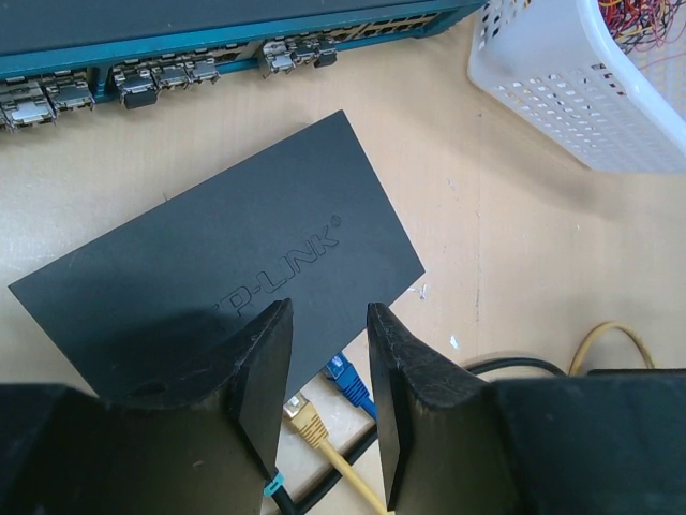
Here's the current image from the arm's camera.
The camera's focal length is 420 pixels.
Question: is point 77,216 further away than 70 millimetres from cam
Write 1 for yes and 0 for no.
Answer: 1

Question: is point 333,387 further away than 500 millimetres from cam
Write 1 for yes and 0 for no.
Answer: 0

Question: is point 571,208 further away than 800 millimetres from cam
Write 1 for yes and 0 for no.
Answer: 0

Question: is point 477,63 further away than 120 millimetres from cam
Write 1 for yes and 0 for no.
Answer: 1

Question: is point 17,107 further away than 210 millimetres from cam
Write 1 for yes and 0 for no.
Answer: 0

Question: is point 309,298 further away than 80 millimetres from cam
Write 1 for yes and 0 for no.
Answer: 1

